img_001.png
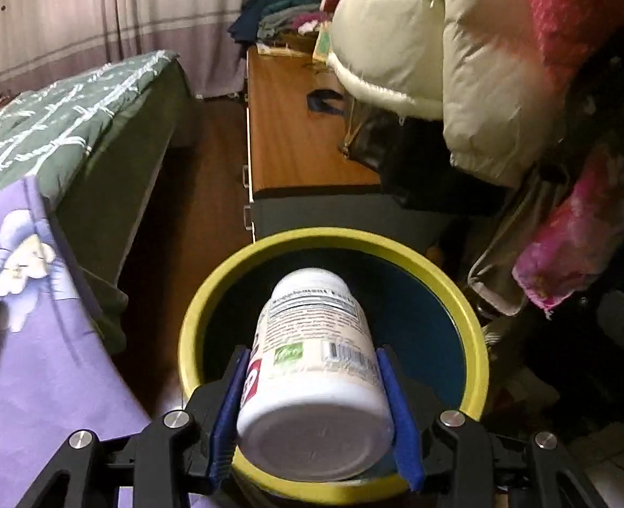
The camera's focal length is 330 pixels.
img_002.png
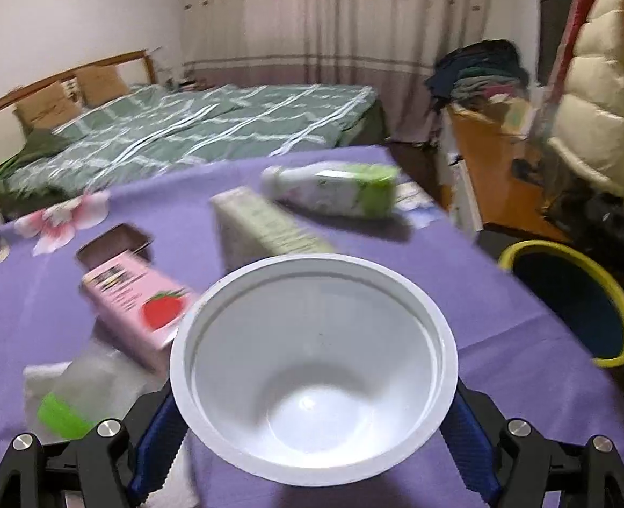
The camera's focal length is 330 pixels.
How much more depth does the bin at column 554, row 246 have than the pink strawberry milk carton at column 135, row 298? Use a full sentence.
The additional distance from the camera to the bin at column 554, row 246, beyond the pink strawberry milk carton at column 135, row 298, is 8.1 inches.

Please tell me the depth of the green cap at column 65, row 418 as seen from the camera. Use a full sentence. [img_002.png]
The distance from the camera to the green cap at column 65, row 418 comes out to 4.5 inches.

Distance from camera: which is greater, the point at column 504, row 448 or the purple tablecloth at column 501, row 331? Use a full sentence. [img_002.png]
Comparing the purple tablecloth at column 501, row 331 and the point at column 504, row 448, the more distant object is the purple tablecloth at column 501, row 331.

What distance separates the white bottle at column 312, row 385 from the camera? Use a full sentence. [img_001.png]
Along the camera's viewing axis, the white bottle at column 312, row 385 is 3.0 inches out.

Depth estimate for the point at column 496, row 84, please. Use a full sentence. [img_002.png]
Looking through the camera, the point at column 496, row 84 is about 68.6 inches away.

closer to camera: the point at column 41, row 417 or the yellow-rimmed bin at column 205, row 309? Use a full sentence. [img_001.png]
Between the point at column 41, row 417 and the yellow-rimmed bin at column 205, row 309, the one closer to the camera is the point at column 41, row 417.

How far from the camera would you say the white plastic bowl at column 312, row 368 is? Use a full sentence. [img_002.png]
The white plastic bowl at column 312, row 368 lies at roughly 4.8 inches from the camera.

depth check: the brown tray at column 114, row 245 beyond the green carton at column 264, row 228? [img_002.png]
Yes

